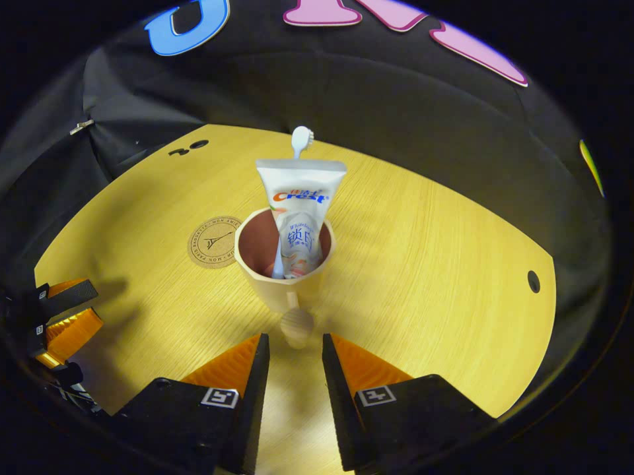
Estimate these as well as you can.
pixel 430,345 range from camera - 179 mm
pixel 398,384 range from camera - 64 mm
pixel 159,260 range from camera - 238 mm
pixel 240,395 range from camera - 59 mm
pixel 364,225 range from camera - 284 mm
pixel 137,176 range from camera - 386 mm
